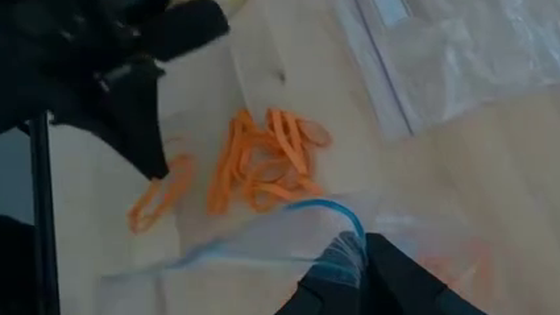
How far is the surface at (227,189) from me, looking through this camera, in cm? 35.2 cm
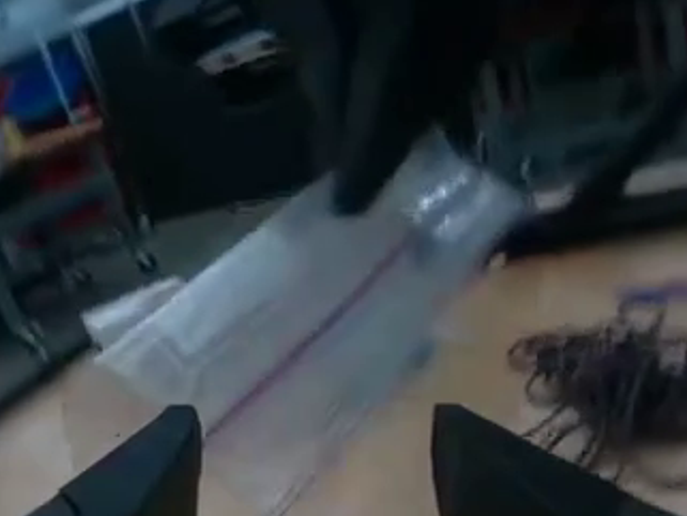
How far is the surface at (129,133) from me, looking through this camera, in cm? 479.3 cm
